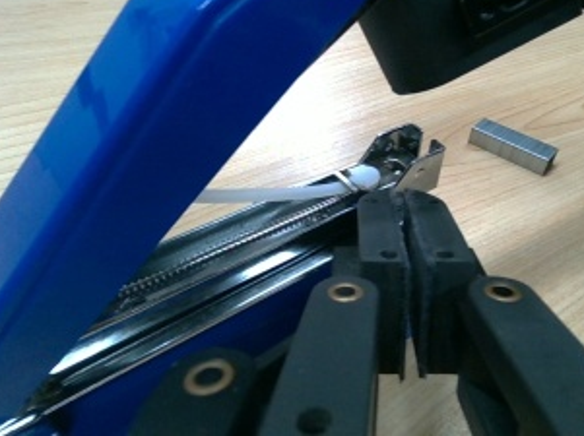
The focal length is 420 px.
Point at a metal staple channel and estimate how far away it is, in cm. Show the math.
Location: (503, 140)
Endpoints: (472, 128), (552, 163)
Apparent size = √((552 - 472)² + (163 - 128)²) = 87 px
Real size ≈ 3.6 cm
Depth = focal length · real size / apparent size = 420 · 3.6 / 87 = 17.4 cm
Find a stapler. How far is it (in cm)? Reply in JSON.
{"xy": [218, 33], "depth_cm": 5.7}
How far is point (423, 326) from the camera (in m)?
0.074
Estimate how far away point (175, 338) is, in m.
0.077
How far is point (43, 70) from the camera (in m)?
0.221
